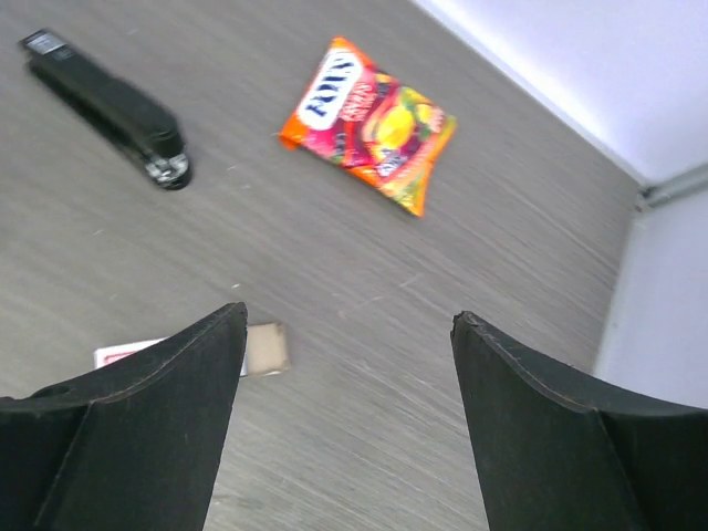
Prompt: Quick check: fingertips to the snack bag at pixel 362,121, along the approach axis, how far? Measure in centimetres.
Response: 29.2 centimetres forward.

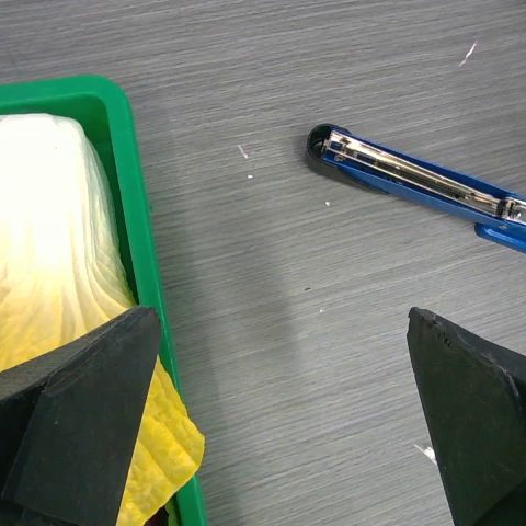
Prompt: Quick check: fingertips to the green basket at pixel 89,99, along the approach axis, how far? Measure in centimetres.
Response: 12.5 centimetres forward.

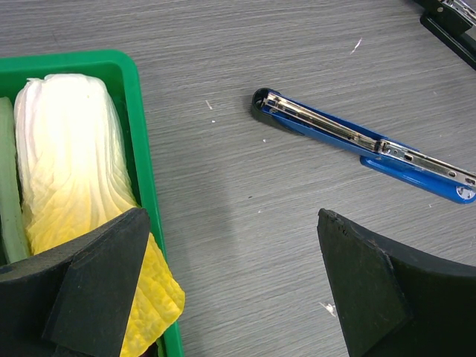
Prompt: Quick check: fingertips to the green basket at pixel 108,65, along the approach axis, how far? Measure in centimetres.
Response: 12.9 centimetres forward.

